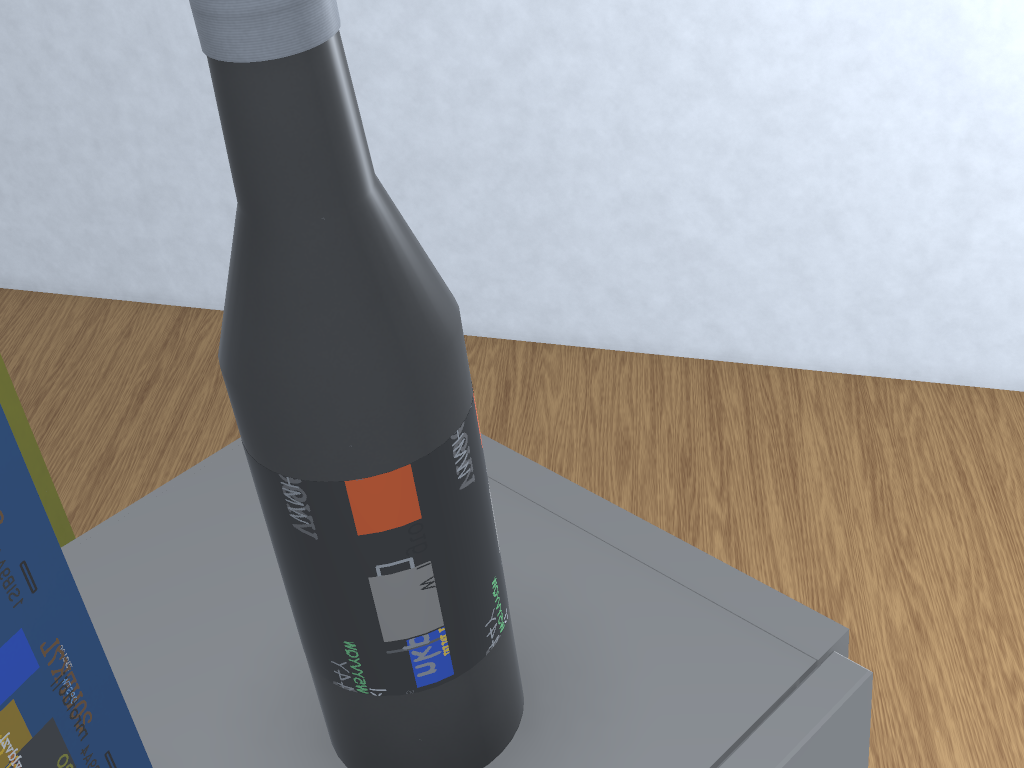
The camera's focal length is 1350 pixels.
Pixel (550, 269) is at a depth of three hundred twenty-nine centimetres.
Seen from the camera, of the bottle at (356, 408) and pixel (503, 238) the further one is pixel (503, 238).
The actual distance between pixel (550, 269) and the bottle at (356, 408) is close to three hundred centimetres.
